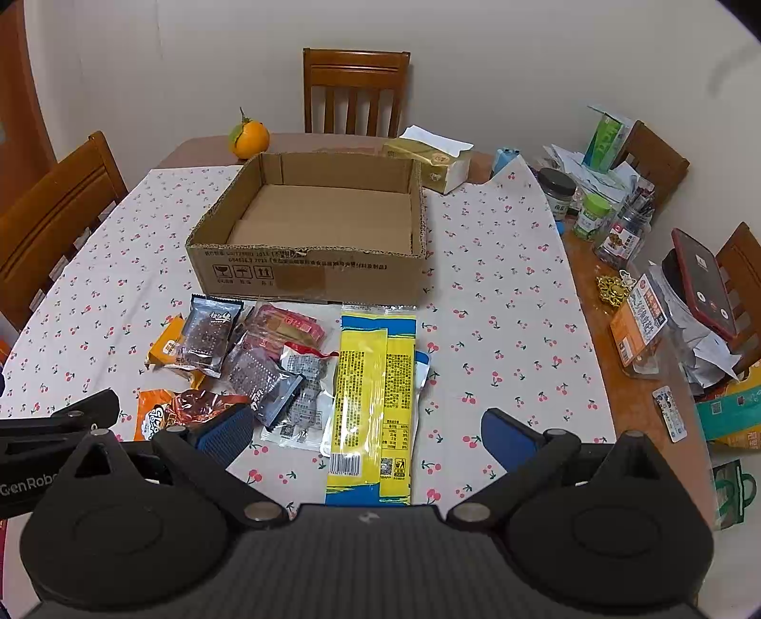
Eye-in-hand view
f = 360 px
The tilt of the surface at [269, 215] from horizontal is 4 degrees.
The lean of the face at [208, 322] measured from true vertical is 88 degrees.
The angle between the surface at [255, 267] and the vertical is 0 degrees.
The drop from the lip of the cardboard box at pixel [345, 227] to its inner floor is 0.07 m.
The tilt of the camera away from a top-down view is 41 degrees.
